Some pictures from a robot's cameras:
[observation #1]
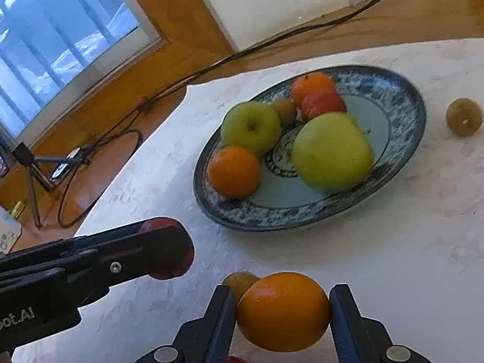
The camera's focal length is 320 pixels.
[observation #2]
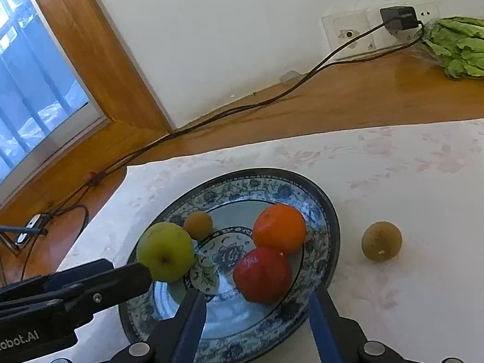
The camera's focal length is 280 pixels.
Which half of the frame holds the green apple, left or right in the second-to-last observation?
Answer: right
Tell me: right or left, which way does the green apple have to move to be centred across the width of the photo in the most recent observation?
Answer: right
